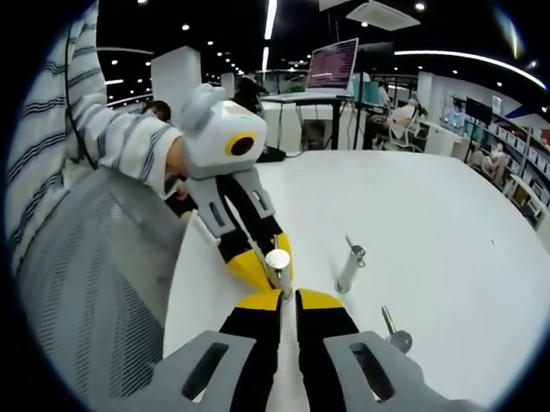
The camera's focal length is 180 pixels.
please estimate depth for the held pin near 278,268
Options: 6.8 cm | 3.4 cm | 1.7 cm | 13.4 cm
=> 13.4 cm
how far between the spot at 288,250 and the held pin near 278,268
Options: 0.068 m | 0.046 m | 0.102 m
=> 0.046 m
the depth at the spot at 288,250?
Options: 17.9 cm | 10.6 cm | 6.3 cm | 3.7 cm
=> 17.9 cm
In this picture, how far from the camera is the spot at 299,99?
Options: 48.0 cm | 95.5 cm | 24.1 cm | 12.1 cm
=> 48.0 cm
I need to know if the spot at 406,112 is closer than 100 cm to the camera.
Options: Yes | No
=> No
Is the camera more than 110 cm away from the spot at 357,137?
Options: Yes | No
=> Yes
